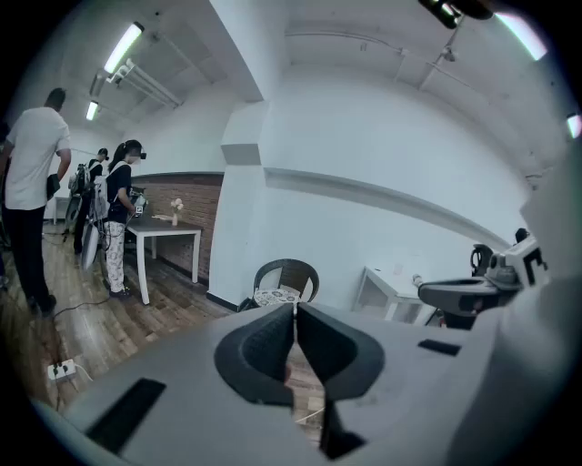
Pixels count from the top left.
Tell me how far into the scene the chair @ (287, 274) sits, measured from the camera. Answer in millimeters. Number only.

1263

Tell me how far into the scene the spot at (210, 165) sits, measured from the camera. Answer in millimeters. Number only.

1350

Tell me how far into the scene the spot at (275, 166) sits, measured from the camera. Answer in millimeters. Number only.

1170

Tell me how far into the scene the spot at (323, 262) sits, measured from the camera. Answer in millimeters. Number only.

1278

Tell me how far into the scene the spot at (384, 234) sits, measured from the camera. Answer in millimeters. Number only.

1173

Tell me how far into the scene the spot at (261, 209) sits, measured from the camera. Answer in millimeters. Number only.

1343

